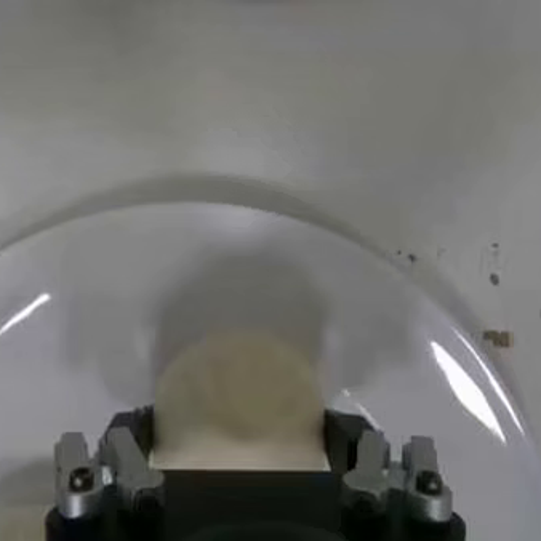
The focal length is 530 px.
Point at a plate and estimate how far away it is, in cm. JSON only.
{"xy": [34, 351], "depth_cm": 23.1}
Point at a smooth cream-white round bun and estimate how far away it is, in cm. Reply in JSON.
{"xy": [236, 404], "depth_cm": 21.8}
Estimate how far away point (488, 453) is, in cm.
23.6
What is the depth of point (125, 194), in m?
0.254
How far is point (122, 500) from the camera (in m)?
0.151
